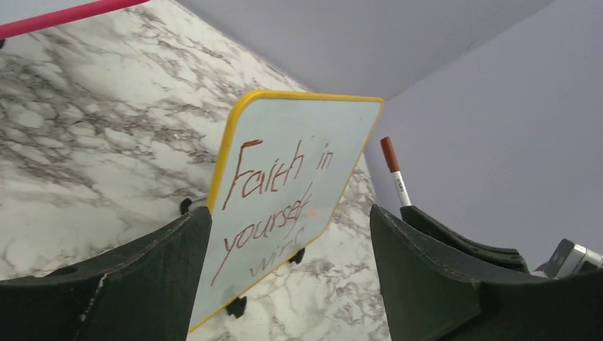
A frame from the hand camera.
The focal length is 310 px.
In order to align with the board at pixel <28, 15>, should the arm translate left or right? Left.
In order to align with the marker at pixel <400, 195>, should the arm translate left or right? Right.
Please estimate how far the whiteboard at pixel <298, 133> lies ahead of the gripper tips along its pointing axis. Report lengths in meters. About 0.154m.
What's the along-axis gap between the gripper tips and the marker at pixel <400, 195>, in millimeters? About 124mm.
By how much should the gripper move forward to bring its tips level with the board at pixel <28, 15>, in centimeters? About 10.9cm.
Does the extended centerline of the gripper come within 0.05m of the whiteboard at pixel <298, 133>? No.
